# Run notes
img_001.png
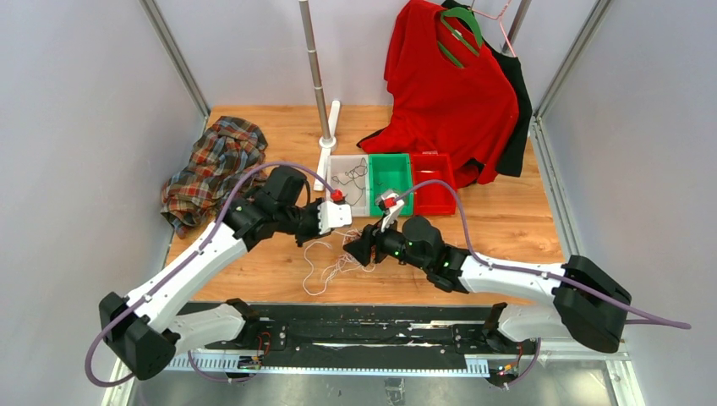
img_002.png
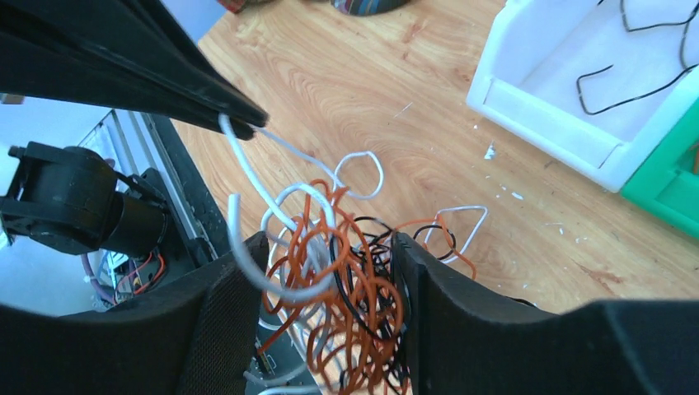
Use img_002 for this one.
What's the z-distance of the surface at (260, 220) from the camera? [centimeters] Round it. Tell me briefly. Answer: The depth is 36 centimetres.
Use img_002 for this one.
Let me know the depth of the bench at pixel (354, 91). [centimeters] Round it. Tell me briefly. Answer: Around 37 centimetres.
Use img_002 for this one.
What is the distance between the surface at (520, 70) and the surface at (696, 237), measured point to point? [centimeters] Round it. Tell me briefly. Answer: Approximately 16 centimetres.
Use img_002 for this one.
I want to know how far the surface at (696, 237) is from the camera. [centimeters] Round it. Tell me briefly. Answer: The camera is 19 centimetres from the surface at (696, 237).
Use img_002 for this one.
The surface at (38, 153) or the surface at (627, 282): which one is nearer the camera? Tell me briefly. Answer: That would be the surface at (627, 282).
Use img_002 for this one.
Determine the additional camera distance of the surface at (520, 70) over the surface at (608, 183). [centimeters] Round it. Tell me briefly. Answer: Approximately 6 centimetres.
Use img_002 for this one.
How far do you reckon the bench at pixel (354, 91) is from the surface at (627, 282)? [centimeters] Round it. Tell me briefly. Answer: Roughly 28 centimetres.
